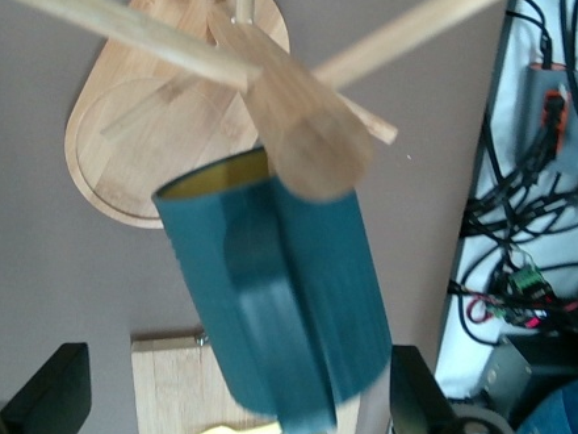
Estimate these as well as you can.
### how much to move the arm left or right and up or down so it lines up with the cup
right 0.5 inches, then up 1.5 inches

